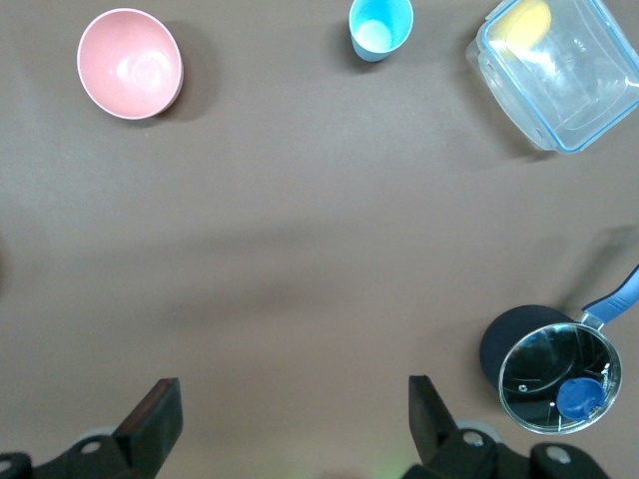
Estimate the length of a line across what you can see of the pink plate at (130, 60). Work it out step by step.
Physical span: about 13.4 cm
Opposite edges: (83, 86), (174, 41)
Apparent span = sqrt((174 - 83)^2 + (86 - 41)^2) = 102 px
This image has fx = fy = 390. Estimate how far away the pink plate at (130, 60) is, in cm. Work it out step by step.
Distance from the camera = focal length * physical span / apparent span = 390 * 13.4 / 102 = 51.2 cm
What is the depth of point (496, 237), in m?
0.580
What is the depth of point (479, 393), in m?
0.630
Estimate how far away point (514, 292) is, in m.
0.596
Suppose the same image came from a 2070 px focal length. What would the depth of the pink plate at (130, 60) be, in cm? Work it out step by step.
Distance from the camera = focal length * physical span / apparent span = 2070 * 13.4 / 102 = 271.9 cm
